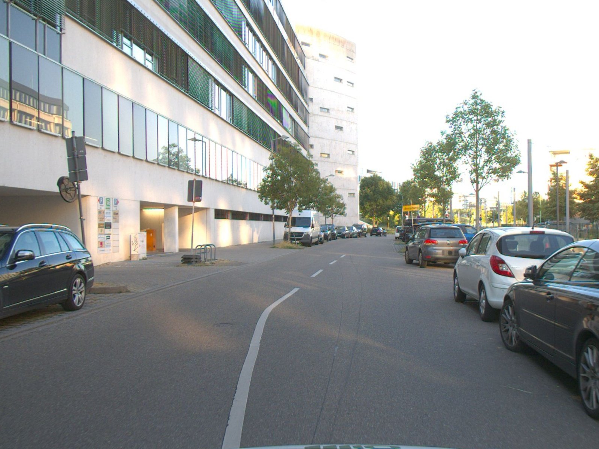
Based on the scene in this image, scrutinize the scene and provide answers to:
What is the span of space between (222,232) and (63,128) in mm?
19449

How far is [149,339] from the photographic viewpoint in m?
8.32

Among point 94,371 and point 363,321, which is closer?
point 94,371

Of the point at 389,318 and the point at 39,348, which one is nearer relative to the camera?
the point at 39,348

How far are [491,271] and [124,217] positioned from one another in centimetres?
1793

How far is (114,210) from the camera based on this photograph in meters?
23.5

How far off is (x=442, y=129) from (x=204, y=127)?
14.0 meters

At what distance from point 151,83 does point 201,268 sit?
387 inches

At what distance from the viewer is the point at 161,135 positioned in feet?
92.3

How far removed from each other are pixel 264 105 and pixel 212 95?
642 inches

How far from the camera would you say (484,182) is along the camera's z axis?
1038 inches

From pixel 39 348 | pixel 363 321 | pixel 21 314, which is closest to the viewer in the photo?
pixel 39 348

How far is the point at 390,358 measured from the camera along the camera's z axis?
7075 mm

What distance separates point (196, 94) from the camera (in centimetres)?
3316

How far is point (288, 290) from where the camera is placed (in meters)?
14.3

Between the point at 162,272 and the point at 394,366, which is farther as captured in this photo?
the point at 162,272

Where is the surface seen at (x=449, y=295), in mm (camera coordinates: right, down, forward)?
(3312, 1506, 13277)

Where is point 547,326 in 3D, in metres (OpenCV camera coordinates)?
(2.54, 0.99, 6.10)

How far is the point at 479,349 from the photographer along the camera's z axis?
7599 mm

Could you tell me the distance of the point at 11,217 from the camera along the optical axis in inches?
871

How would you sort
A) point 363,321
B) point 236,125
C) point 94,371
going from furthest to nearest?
1. point 236,125
2. point 363,321
3. point 94,371

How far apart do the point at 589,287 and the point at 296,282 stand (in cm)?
1119

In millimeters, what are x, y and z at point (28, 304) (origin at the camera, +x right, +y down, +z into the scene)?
(-3989, 1125, 9055)
